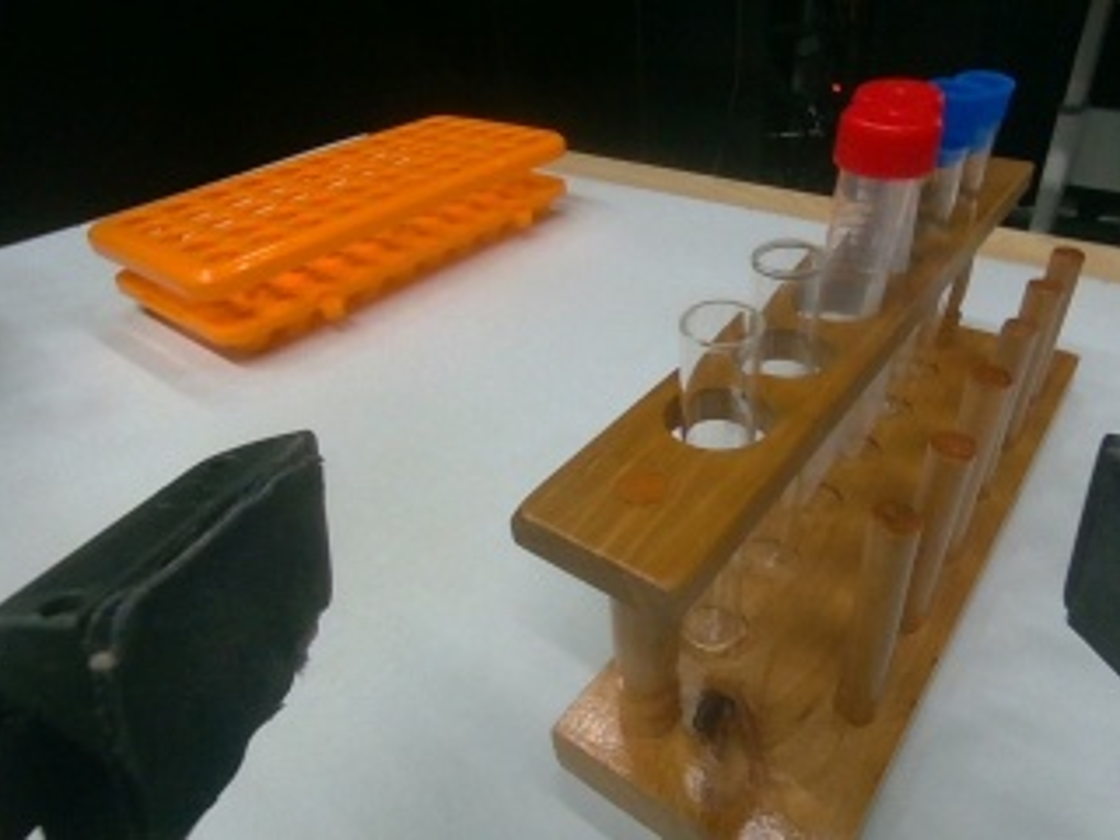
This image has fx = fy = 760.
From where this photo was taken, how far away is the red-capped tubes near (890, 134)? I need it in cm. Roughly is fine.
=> Measured from the camera, the red-capped tubes near (890, 134) is 15 centimeters away.
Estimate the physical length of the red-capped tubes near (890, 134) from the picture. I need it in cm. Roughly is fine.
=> The object referred to as the red-capped tubes near (890, 134) is roughly 6 centimeters long.
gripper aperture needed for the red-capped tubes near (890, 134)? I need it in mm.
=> To grasp the red-capped tubes near (890, 134), the gripper must open about 18 millimeters.
